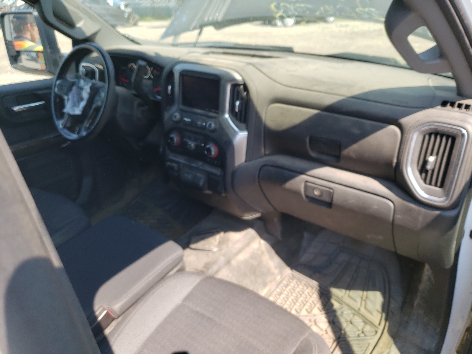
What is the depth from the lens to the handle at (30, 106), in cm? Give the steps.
Edges: (11, 110), (45, 103)
Physical size parallel to the image plane ≈ 15.2 cm
Apparent size = √((45 - 11)² + (110 - 103)²) = 35 px
Focal length ≈ 350 px
Distance = focal length · physical size / apparent size = 350 · 15.2 / 35 = 152.0 cm
